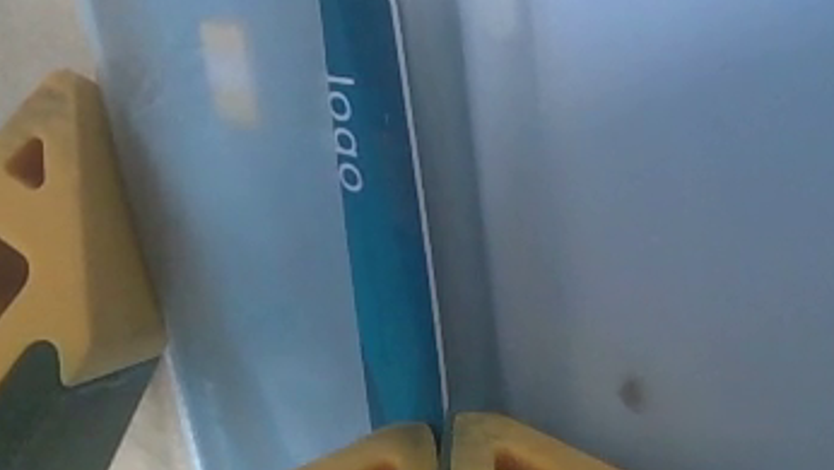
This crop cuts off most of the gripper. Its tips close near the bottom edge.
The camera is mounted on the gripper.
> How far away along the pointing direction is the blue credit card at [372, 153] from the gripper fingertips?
12 millimeters
